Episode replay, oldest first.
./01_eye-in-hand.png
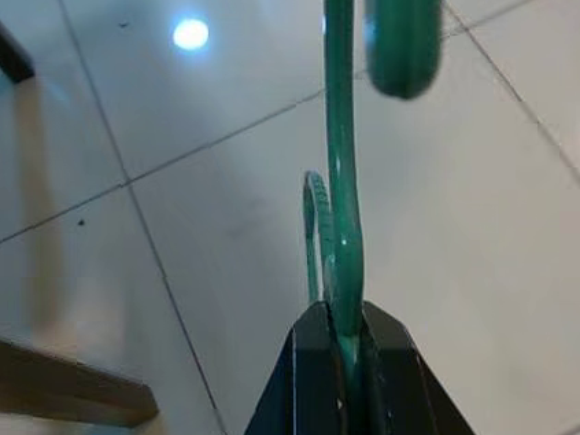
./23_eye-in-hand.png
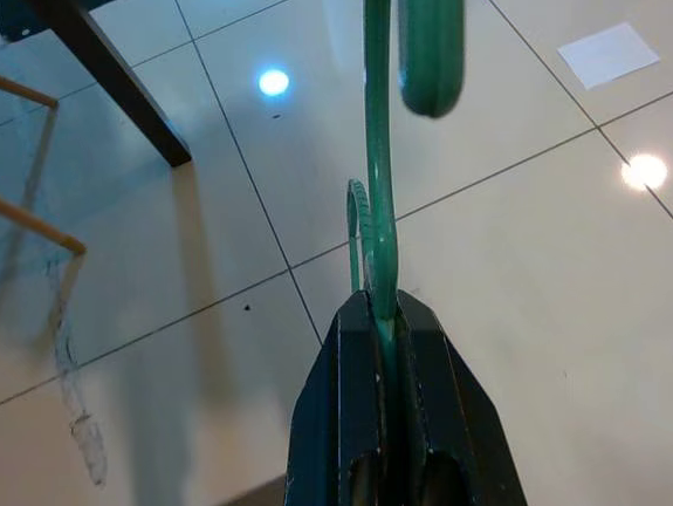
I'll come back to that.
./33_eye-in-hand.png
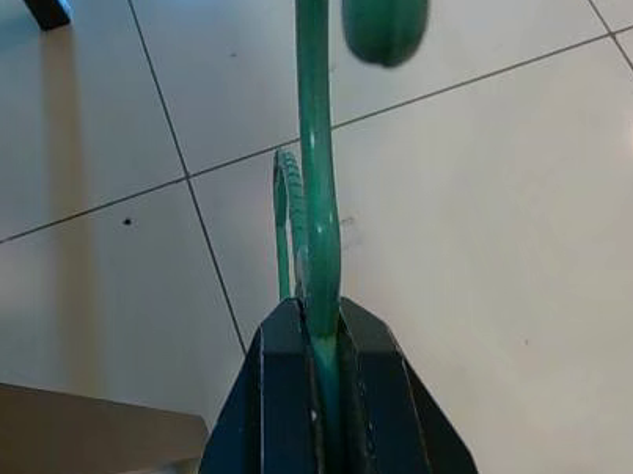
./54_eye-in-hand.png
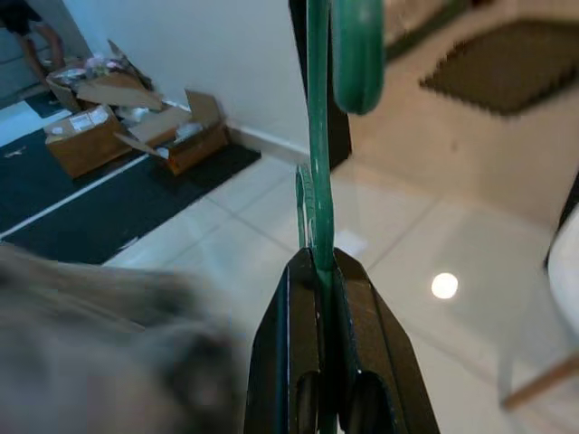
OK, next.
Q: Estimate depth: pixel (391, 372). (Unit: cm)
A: 6 centimeters
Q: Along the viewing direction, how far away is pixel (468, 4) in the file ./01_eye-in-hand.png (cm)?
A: 91 centimeters
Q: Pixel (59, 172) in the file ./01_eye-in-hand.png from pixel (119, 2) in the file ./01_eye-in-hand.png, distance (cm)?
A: 32 centimeters
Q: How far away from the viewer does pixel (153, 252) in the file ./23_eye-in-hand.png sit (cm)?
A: 82 centimeters
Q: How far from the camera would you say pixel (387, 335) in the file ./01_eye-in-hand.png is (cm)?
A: 9 centimeters
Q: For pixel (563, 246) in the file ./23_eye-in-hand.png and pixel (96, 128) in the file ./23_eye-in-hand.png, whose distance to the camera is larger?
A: pixel (96, 128) in the file ./23_eye-in-hand.png
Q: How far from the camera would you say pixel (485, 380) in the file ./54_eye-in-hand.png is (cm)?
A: 80 centimeters
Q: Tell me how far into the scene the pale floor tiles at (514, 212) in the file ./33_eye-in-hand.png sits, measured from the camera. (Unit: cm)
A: 76 centimeters
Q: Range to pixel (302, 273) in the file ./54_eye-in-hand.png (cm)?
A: 9 centimeters
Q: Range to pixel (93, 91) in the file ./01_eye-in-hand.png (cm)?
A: 90 centimeters
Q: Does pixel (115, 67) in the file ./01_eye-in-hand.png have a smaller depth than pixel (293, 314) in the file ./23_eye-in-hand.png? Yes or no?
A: no
